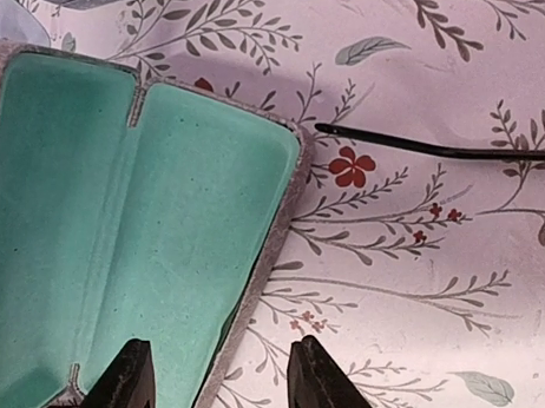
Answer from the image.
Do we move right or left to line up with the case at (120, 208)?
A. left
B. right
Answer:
A
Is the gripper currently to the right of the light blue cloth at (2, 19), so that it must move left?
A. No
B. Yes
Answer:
B
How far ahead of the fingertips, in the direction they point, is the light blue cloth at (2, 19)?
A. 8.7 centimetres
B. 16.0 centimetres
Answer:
B
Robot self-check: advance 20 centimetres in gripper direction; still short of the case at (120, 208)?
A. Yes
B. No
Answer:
B
